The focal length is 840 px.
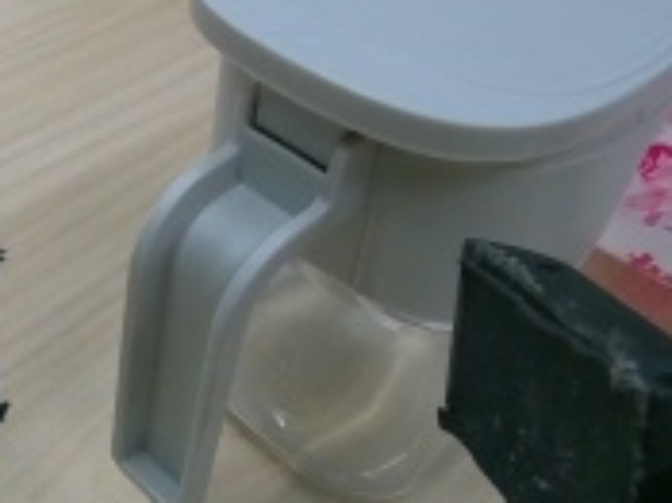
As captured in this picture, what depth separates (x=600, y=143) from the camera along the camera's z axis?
13.8 cm

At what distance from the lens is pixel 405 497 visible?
207 millimetres

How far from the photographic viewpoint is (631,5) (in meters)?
0.150

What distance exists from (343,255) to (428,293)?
1.6 centimetres

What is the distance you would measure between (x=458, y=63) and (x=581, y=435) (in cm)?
6.4

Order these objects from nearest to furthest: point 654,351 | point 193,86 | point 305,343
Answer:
point 654,351, point 305,343, point 193,86

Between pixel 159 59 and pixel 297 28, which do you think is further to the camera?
pixel 159 59

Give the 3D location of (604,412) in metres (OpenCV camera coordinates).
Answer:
(0.023, 0.014, 0.081)

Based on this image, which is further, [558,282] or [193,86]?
[193,86]

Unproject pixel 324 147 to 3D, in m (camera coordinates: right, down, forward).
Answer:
(-0.002, -0.016, 0.130)

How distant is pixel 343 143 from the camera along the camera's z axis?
12.9cm

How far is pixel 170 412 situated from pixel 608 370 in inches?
3.55

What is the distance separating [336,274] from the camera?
153 millimetres

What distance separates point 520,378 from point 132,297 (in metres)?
0.070

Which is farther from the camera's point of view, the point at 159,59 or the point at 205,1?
the point at 159,59

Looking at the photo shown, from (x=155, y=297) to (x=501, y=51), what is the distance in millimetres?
67

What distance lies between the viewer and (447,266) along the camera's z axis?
0.475 feet

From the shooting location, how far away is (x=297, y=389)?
22.0cm

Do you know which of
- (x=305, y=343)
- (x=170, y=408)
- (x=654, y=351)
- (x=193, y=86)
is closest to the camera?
(x=654, y=351)

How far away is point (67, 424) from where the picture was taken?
7.91 inches

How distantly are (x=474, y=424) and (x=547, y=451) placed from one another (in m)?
0.016

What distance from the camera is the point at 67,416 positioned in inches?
7.98

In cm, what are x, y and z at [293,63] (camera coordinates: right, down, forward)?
(-0.7, -2.8, 12.4)
